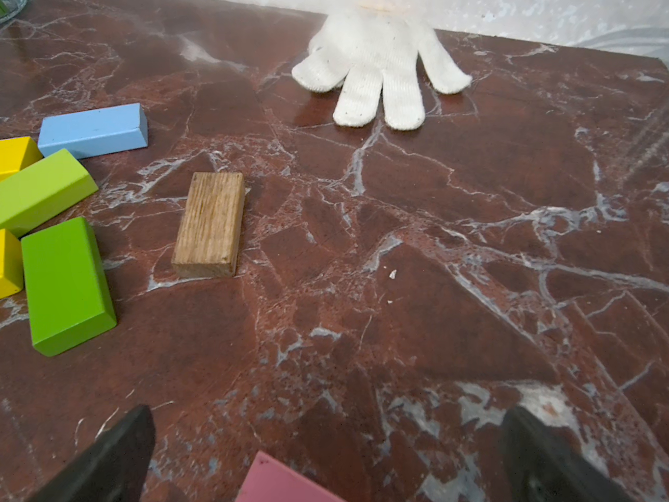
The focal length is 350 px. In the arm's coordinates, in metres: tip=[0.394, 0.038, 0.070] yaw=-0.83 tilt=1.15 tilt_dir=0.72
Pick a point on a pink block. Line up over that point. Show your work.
Pink block: pixel (297, 500)
Going straight down, the gripper lands at: (321, 456)
Offset right in the picture ~ -0.008 m
Offset up in the picture ~ -0.015 m
Picture right, in the arm's axes = (cos(yaw), sin(yaw)) = (cos(-0.83), sin(-0.83)) = (0.675, -0.738)
Picture up, in the arm's axes = (-sin(yaw), cos(yaw)) = (0.738, 0.675)
Move = offset right * picture right + offset up * picture up = -0.008 * (0.675, -0.738) + (-0.015) * (0.738, 0.675) = (-0.016, -0.004) m
Goal = tip + move = (0.394, 0.038) + (-0.016, -0.004) = (0.378, 0.034) m
Distance to move = sqrt((-0.016)**2 + (-0.004)**2) = 0.016 m
Lined up to begin with (within 0.02 m)? 0.016 < 0.02, so yes
